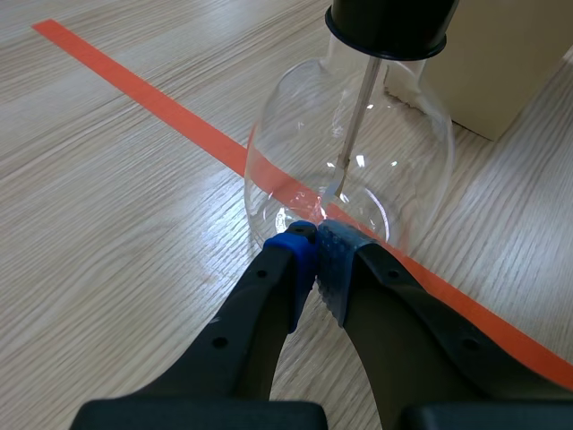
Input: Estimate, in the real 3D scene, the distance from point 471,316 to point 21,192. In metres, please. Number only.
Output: 0.262
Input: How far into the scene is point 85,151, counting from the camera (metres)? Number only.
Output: 0.226
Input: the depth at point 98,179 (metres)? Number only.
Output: 0.214
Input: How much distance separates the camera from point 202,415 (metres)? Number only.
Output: 0.042
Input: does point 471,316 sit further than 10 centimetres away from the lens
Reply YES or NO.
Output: YES.
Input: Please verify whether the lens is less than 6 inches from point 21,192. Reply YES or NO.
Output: NO.
